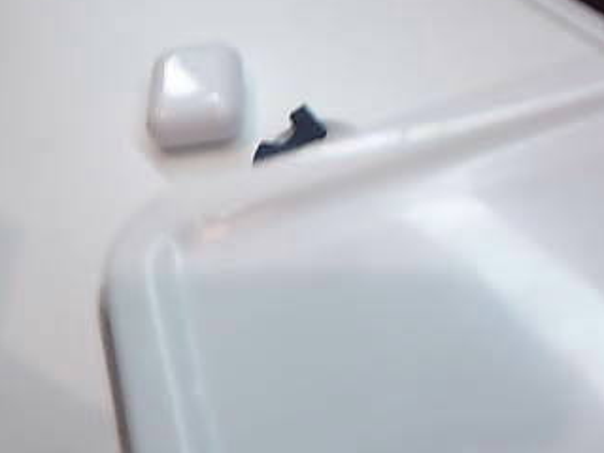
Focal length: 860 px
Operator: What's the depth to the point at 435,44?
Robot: Roughly 40.0 centimetres.
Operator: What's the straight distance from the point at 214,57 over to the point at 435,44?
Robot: Roughly 10.2 centimetres.
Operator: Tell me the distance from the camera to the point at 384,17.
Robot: Roughly 41.7 centimetres.
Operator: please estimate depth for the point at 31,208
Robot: Roughly 37.4 centimetres.
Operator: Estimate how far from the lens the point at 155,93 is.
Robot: Roughly 37.8 centimetres.
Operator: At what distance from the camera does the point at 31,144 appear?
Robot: Roughly 39.9 centimetres.
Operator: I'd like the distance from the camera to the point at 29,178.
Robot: Roughly 38.6 centimetres.
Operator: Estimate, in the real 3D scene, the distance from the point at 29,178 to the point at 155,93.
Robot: Roughly 7.1 centimetres.
